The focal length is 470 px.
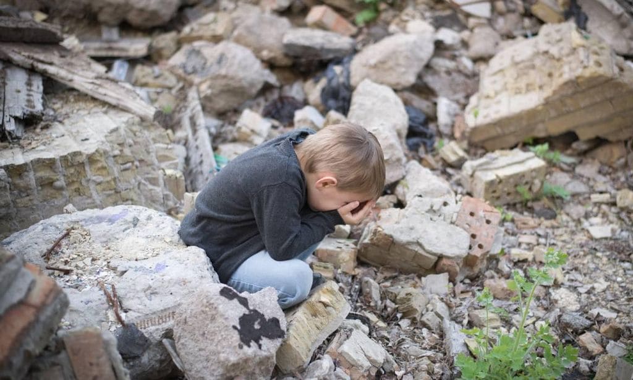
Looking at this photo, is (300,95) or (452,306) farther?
(300,95)

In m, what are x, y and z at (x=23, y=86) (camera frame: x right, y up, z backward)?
(-2.30, 0.81, -3.72)

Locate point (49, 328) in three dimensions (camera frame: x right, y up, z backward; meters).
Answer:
(-0.97, -0.50, -1.72)

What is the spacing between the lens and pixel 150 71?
555 centimetres

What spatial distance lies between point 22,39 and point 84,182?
1.81 m

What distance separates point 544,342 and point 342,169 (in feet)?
5.07

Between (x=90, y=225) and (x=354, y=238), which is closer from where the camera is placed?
(x=90, y=225)

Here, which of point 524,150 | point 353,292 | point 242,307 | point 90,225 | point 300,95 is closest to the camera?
point 242,307

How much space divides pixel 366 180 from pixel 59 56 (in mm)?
3337

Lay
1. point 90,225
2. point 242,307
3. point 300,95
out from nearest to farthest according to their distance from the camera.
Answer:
1. point 242,307
2. point 90,225
3. point 300,95

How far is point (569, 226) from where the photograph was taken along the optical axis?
4.07 m

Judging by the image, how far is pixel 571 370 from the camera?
273 centimetres

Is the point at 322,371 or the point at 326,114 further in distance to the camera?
the point at 326,114

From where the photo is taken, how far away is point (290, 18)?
251 inches

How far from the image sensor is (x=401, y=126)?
184 inches

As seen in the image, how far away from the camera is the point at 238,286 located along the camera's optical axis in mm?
2535

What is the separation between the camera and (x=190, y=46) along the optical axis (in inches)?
225

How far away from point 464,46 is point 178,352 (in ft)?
17.0

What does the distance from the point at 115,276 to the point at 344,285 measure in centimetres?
149

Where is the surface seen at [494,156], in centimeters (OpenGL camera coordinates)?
(167, 31, -442)

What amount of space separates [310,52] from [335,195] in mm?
3680

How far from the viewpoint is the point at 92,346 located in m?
1.78

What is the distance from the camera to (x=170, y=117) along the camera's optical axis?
502 centimetres
